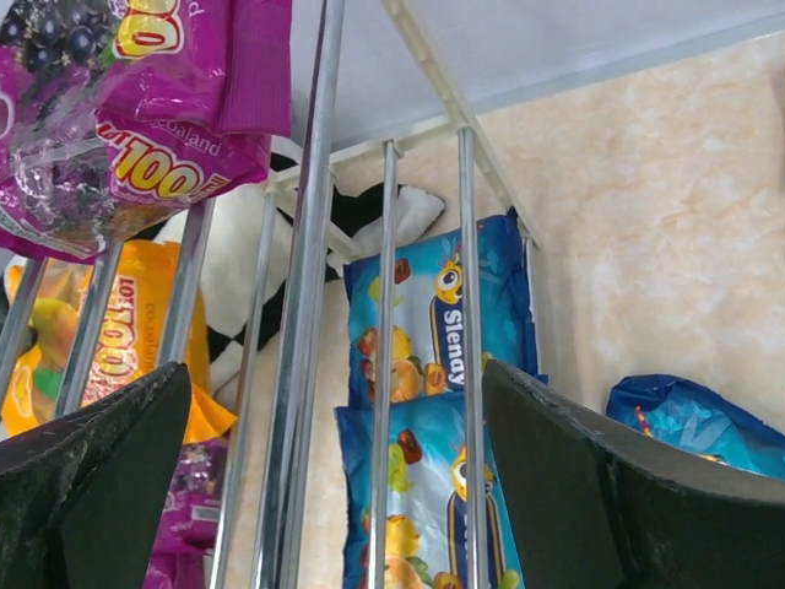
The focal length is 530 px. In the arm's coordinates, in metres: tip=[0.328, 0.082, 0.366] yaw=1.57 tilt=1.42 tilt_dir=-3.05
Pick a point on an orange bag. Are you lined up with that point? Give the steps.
Orange bag: at (33, 385)
Going straight down, the gripper lands at: (573, 518)
Error right in the picture ≈ -0.269 m
Error up in the picture ≈ 0.066 m
Picture right, in the arm's axes = (cos(yaw), sin(yaw)) = (cos(1.57), sin(1.57)) = (0.001, 1.000)
Picture up, in the arm's axes = (-sin(yaw), cos(yaw)) = (-1.000, 0.001)
Move = error right * picture right + error up * picture up = -0.269 * (0.001, 1.000) + 0.066 * (-1.000, 0.001) = (-0.066, -0.269) m
Goal = tip + move = (0.328, 0.082) + (-0.066, -0.269) = (0.262, -0.187) m
Length of the move = sqrt((-0.066)^2 + (-0.269)^2) = 0.277 m
Lined up (within 0.02 m)? 0.277 >= 0.02, so no
